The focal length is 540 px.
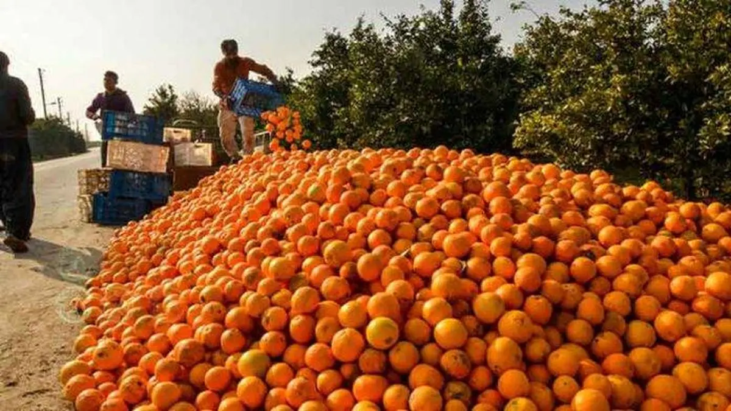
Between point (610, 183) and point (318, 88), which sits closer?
point (610, 183)

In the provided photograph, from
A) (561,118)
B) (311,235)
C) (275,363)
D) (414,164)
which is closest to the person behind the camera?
(275,363)

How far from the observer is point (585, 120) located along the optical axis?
6098mm

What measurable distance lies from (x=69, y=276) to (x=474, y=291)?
4468 millimetres

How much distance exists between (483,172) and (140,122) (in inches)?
255

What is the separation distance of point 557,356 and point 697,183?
4.14m

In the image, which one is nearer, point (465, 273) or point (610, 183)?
point (465, 273)

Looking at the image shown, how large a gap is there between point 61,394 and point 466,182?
2.69 meters

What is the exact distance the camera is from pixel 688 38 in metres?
5.52

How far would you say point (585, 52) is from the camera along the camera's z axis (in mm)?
6664

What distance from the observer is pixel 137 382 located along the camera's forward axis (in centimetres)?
267

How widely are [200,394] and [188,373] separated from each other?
200 mm

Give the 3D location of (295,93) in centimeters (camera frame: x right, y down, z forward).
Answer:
(-216, -345, 1666)

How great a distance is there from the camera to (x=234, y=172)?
5.69 m

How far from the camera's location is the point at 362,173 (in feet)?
12.3

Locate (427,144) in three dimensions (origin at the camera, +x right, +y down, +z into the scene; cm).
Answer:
(112, -111, 977)

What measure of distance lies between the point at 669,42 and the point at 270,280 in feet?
16.8

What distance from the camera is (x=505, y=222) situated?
2977 mm

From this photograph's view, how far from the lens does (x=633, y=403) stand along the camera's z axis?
7.23 ft

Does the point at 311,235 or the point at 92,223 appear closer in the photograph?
the point at 311,235

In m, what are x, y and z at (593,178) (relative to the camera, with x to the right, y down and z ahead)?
(1.68, -0.20, 3.99)

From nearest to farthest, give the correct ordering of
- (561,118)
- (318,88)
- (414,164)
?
1. (414,164)
2. (561,118)
3. (318,88)

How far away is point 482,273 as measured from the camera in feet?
8.75
